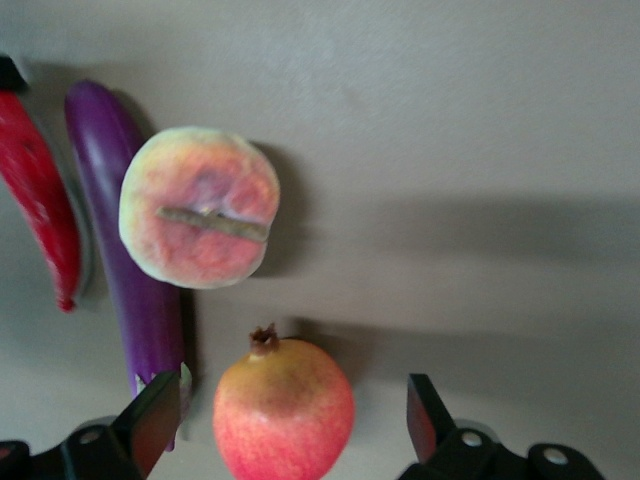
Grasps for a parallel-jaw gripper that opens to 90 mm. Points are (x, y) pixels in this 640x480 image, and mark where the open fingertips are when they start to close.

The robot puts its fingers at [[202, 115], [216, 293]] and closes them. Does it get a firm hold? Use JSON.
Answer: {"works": true}

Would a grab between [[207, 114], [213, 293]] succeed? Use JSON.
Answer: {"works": true}

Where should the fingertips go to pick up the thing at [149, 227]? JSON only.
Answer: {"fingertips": [[177, 116], [238, 293]]}

